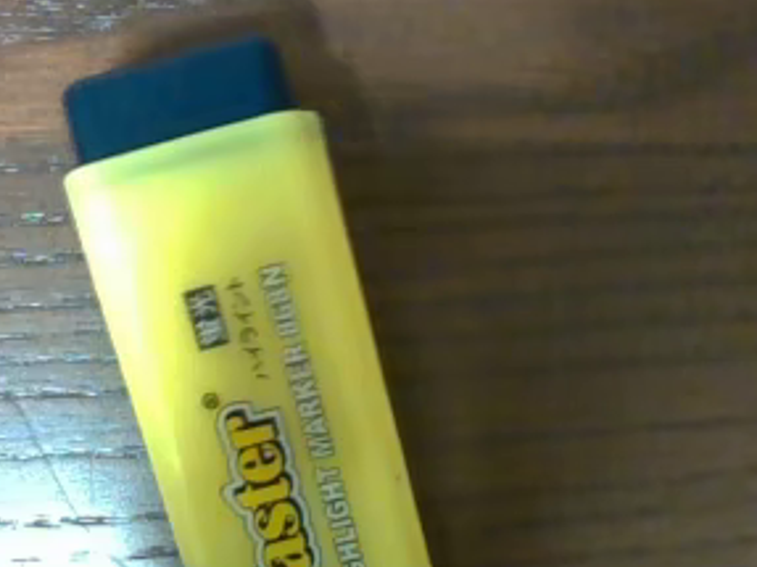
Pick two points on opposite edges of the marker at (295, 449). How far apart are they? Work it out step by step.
True size ≈ 2.4 cm
Opposite edges: (159, 483), (394, 425)
Apparent size = √((394 − 159)² + (483 − 425)²) = 242 px
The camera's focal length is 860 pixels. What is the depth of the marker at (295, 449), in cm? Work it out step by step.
Distance from the camera = focal length × true size / apparent size = 860 × 2.4 / 242 = 8.5 cm
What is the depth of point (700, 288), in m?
0.096
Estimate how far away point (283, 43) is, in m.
0.093
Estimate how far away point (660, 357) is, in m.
0.098
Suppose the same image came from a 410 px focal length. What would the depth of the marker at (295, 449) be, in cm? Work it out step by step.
Distance from the camera = focal length × true size / apparent size = 410 × 2.4 / 242 = 4.1 cm
